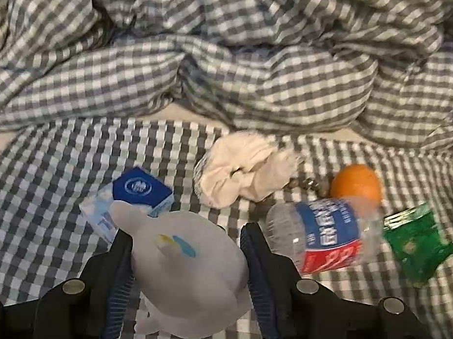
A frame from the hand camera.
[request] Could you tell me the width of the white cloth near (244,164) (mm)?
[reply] My estimate is 65 millimetres.
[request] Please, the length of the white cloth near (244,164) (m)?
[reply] I'd say 0.097 metres.
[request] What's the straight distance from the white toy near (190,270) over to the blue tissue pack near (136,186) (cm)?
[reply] They're about 18.6 centimetres apart.
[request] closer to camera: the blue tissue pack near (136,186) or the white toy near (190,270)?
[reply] The nearer one is the white toy.
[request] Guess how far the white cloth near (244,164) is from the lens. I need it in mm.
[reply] It's 275 millimetres away.
